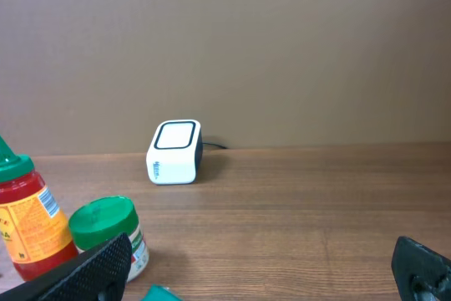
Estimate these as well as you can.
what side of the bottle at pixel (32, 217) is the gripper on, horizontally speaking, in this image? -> right
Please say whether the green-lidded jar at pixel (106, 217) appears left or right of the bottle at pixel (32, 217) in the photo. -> right
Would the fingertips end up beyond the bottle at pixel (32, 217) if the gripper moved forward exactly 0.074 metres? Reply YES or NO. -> NO
